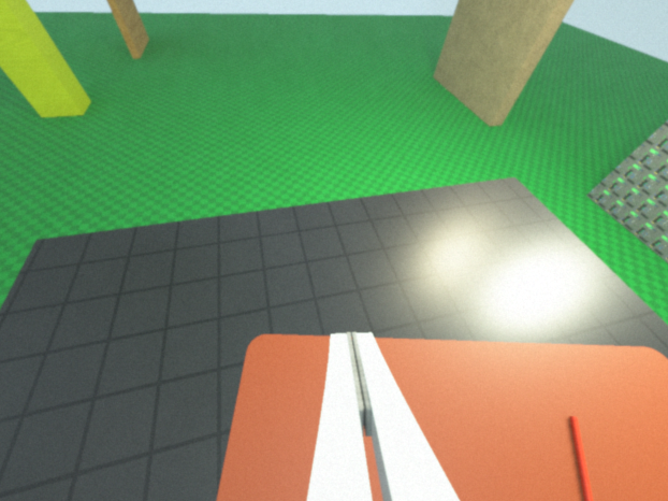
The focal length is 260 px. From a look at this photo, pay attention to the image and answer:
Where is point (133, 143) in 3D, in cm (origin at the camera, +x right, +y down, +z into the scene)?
(-112.1, -59.7, 145.1)

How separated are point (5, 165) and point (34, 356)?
1.813 m

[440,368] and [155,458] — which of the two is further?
[440,368]

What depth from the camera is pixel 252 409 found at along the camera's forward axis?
0.664 feet

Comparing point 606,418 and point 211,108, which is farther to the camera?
point 211,108

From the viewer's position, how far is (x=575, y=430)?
20.6cm

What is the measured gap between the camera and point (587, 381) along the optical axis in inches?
9.17

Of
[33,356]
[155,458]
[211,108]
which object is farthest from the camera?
[211,108]

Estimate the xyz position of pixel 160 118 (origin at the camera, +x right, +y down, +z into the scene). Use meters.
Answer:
(-1.084, -0.820, 1.624)

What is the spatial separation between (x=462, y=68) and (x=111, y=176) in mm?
2386

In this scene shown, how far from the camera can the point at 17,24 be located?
48.93 inches

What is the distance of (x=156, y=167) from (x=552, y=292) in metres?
1.634

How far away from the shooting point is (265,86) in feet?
6.541

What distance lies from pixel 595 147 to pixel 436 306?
2.306 metres

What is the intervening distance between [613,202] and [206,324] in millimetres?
1873

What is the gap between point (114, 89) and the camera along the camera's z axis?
1.813 m

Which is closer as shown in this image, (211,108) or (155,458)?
(155,458)

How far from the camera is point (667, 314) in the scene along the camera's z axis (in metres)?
1.017

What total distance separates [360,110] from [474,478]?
6.667ft

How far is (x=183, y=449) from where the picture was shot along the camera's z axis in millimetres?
185

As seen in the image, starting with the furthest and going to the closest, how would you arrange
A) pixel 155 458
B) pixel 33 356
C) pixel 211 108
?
pixel 211 108 → pixel 33 356 → pixel 155 458

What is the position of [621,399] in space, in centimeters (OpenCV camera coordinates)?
(24.4, 12.6, 22.6)

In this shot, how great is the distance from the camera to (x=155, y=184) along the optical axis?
4.146 feet
